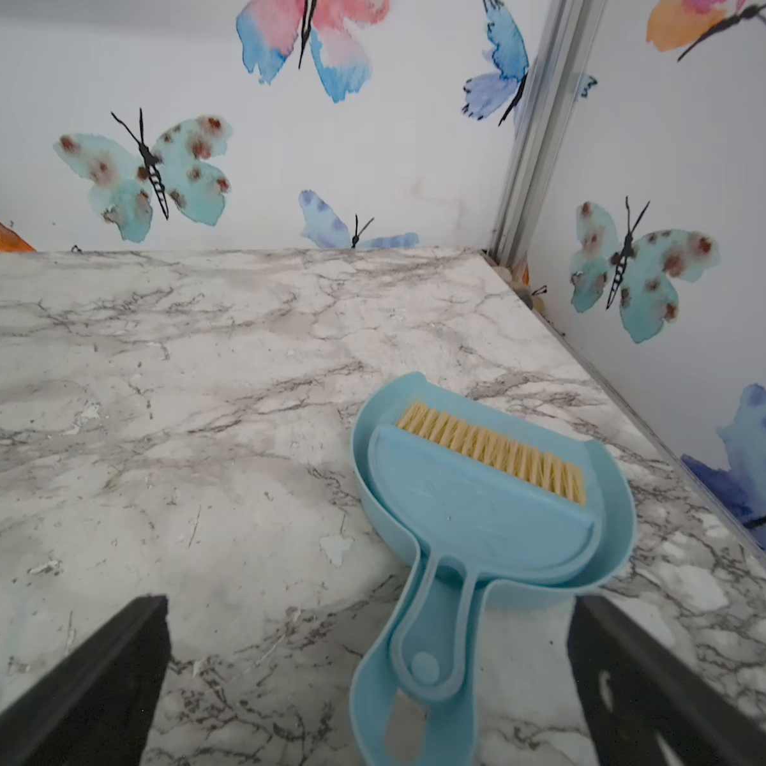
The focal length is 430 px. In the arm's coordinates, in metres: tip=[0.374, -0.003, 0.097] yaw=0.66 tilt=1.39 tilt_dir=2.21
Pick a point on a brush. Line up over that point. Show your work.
Brush: at (489, 451)
Where the gripper would land: (346, 707)
Error right in the image ≈ 0.076 m
Error up in the image ≈ 0.121 m
Image right, in the arm's axes = (cos(yaw), sin(yaw)) = (cos(0.66), sin(0.66)) = (0.790, 0.613)
Image up, in the arm's axes = (-sin(yaw), cos(yaw)) = (-0.613, 0.790)
Move = error right · image right + error up · image up = 0.076 · (0.790, 0.613) + 0.121 · (-0.613, 0.790) = (-0.014, 0.142) m
Goal = tip + move = (0.374, -0.003) + (-0.014, 0.142) = (0.360, 0.139) m
Distance to move = √((-0.014)² + 0.142²) = 0.143 m
Lined up already (within 0.02 m)? 0.143 ≥ 0.02, so no
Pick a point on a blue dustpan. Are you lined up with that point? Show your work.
Blue dustpan: at (610, 529)
Where the gripper would land: (346, 707)
Error right in the image ≈ 0.124 m
Error up in the image ≈ 0.078 m
Image right, in the arm's axes = (cos(yaw), sin(yaw)) = (cos(0.66), sin(0.66)) = (0.790, 0.613)
Image up, in the arm's axes = (-sin(yaw), cos(yaw)) = (-0.613, 0.790)
Move = error right · image right + error up · image up = 0.124 · (0.790, 0.613) + 0.078 · (-0.613, 0.790) = (0.050, 0.138) m
Goal = tip + move = (0.374, -0.003) + (0.050, 0.138) = (0.424, 0.135) m
Distance to move = √(0.050² + 0.138²) = 0.147 m
Lined up (within 0.02 m)? 0.147 ≥ 0.02, so no
